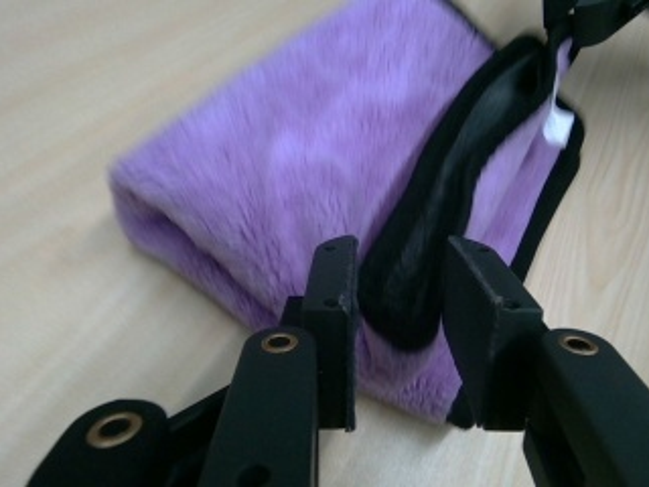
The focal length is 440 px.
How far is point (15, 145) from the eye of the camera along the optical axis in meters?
0.189

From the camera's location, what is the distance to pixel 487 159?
0.569 feet

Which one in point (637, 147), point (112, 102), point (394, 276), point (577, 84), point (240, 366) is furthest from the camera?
point (577, 84)

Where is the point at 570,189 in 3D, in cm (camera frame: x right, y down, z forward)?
(13.2, -2.9, 22.5)

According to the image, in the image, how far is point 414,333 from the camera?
0.118 m

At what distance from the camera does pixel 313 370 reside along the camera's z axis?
6.7 centimetres

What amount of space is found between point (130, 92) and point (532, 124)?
0.187m

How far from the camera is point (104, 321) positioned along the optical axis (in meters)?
0.154

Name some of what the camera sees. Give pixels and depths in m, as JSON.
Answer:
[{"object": "black hem", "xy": [471, 130], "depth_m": 0.178}, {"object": "small white label", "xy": [560, 126], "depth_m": 0.233}, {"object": "folded purple towel", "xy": [286, 153], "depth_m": 0.187}]

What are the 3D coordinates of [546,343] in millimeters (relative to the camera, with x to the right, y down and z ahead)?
(37, 17, 69)

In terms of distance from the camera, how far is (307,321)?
0.079 m

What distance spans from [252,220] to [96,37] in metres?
0.148

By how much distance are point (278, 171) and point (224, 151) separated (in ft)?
0.075

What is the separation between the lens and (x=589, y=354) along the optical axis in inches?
2.61

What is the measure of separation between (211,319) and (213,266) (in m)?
0.019

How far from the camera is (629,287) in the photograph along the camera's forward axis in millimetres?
195

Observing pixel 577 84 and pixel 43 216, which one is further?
pixel 577 84

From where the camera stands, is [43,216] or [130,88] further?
[130,88]
